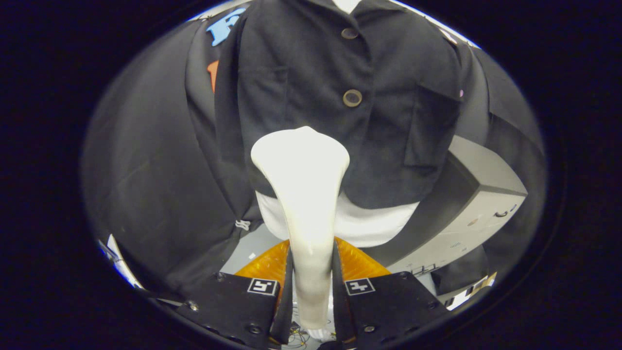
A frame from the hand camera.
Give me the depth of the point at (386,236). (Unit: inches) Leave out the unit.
12.5
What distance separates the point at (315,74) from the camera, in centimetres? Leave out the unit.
15.6
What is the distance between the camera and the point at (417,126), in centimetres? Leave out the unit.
17.6
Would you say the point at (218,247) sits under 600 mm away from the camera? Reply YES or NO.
NO.
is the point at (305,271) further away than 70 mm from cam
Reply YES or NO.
YES.
